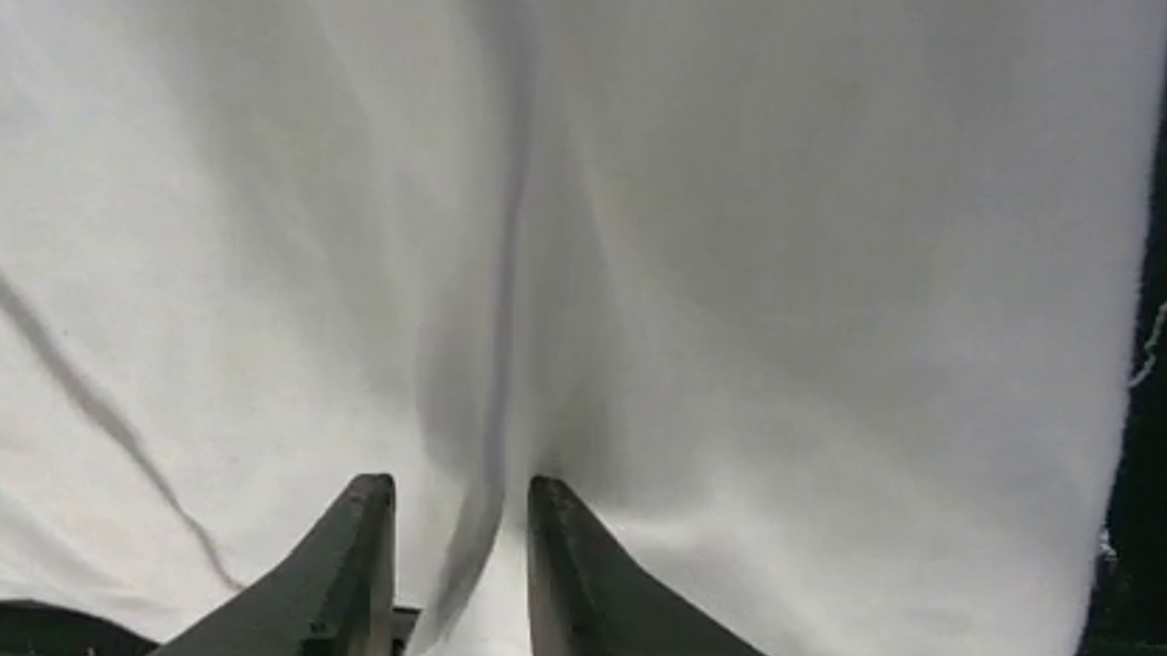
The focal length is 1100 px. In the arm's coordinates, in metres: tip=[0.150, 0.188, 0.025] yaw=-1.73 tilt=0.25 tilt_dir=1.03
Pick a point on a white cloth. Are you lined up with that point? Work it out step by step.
White cloth: at (144, 110)
Where the gripper would land: (480, 435)
Gap right in the image ≈ -0.042 m
Gap up in the image ≈ 0.047 m
Image right, in the arm's axes = (cos(yaw), sin(yaw)) = (cos(-1.73), sin(-1.73)) = (-0.159, -0.987)
Image up, in the arm's axes = (-sin(yaw), cos(yaw)) = (0.987, -0.159)
Move = gap right × image right + gap up × image up = -0.042 × (-0.159, -0.987) + 0.047 × (0.987, -0.159) = (0.053, 0.034) m
New position = tip + move = (0.150, 0.188) + (0.053, 0.034) = (0.203, 0.222) m
Distance to move = √(0.053² + 0.034²) = 0.063 m
Lined up (within 0.02 m)? 0.063 ≥ 0.02, so no
